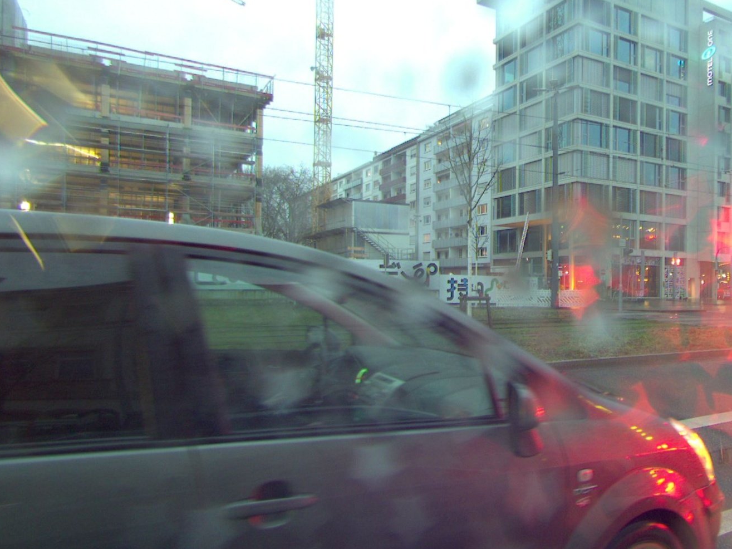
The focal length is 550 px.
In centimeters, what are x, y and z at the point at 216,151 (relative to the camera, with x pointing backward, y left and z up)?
(-4985, 1289, 1037)

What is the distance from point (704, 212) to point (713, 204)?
1222 millimetres

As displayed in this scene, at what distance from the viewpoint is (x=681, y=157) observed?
5982 cm

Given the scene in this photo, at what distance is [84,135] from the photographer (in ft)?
151

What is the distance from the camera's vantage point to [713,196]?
58825 millimetres

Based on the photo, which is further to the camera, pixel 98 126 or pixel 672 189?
pixel 672 189

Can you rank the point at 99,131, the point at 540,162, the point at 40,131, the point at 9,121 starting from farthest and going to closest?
1. the point at 540,162
2. the point at 40,131
3. the point at 99,131
4. the point at 9,121

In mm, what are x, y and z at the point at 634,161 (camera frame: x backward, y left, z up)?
(-56408, -29093, 11809)

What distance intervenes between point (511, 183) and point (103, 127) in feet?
136

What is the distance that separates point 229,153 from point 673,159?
4812 centimetres

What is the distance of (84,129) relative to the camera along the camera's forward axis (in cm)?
4401

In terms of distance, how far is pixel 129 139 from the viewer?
46.9 m

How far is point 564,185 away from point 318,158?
1146 inches

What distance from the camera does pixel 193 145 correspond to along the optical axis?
4827 cm

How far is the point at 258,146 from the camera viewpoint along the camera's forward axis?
45.6 m

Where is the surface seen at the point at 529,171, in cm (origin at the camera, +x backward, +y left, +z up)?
(-5951, -1834, 1108)

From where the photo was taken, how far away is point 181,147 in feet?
142

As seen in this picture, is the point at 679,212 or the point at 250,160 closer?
the point at 250,160

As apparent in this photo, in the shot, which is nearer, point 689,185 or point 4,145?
point 4,145

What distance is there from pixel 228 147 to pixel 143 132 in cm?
668

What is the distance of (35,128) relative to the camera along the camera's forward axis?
4470 centimetres

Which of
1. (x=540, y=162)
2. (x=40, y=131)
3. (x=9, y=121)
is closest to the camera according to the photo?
(x=9, y=121)

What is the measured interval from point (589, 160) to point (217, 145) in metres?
36.0
